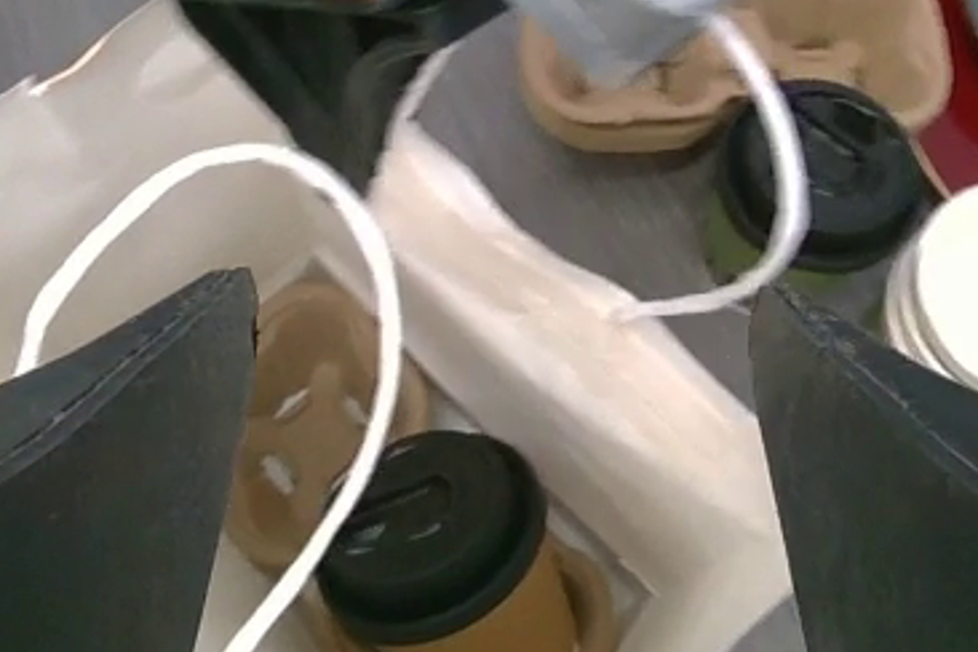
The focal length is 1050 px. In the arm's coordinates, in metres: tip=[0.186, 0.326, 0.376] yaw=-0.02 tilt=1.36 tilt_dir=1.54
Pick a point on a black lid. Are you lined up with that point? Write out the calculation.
Black lid: pixel (439, 541)
Where the gripper would land if lowered vertically: (473, 557)
Error right in the picture ≈ -0.012 m
Error up in the picture ≈ 0.006 m
Picture right, in the arm's axes = (cos(yaw), sin(yaw)) = (cos(-0.02), sin(-0.02)) = (1.000, -0.020)
Picture up, in the arm's axes = (-sin(yaw), cos(yaw)) = (0.020, 1.000)
Move = error right × picture right + error up × picture up = -0.012 × (1.000, -0.020) + 0.006 × (0.020, 1.000) = (-0.012, 0.006) m
Goal = tip + move = (0.186, 0.326) + (-0.012, 0.006) = (0.174, 0.332) m
Distance to move = √((-0.012)² + 0.006²) = 0.013 m
Lined up (within 0.02 m)? 0.013 < 0.02, so yes
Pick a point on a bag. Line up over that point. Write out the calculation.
Bag: pixel (634, 439)
Where the gripper would land if lowered vertically: (473, 557)
Error right in the picture ≈ 0.043 m
Error up in the picture ≈ 0.020 m
Picture right, in the arm's axes = (cos(yaw), sin(yaw)) = (cos(-0.02), sin(-0.02)) = (1.000, -0.020)
Picture up, in the arm's axes = (-sin(yaw), cos(yaw)) = (0.020, 1.000)
Move = error right × picture right + error up × picture up = 0.043 × (1.000, -0.020) + 0.020 × (0.020, 1.000) = (0.043, 0.019) m
Goal = tip + move = (0.186, 0.326) + (0.043, 0.019) = (0.229, 0.345) m
Distance to move = √(0.043² + 0.019²) = 0.047 m
Lined up before moving (within 0.02 m)? 0.047 ≥ 0.02, so no
